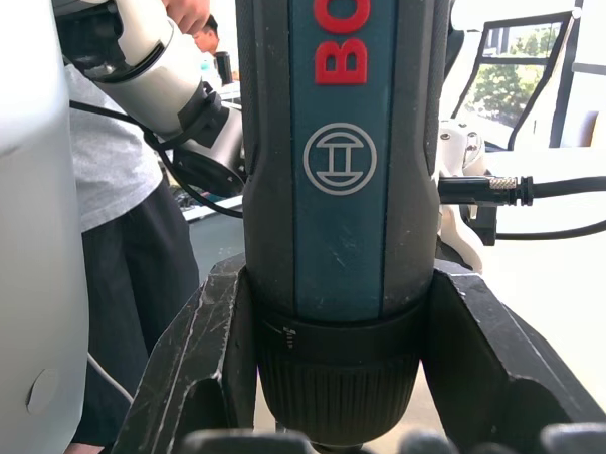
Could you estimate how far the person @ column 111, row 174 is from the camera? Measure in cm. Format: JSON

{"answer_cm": 55.0}

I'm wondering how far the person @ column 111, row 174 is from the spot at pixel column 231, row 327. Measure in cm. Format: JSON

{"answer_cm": 55.7}

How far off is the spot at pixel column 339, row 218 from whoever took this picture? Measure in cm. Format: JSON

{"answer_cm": 6.5}

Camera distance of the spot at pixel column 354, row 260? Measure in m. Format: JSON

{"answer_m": 0.067}

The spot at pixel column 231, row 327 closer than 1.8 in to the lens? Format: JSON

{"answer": false}

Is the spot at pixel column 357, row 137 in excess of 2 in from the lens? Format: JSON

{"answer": true}

